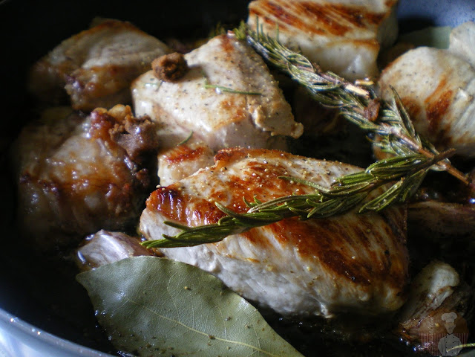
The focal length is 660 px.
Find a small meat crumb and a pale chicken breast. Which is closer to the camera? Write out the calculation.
Small meat crumb: at (170, 67), depth ≈ 27.2 cm
Pale chicken breast: at (286, 244), depth ≈ 21.5 cm
Comparison: 21.5 < 27.2
Answer: pale chicken breast
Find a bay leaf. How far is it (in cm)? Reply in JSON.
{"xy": [429, 37], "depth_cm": 31.9}
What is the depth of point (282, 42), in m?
0.295
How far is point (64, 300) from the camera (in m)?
0.245
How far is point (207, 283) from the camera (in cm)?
22.4
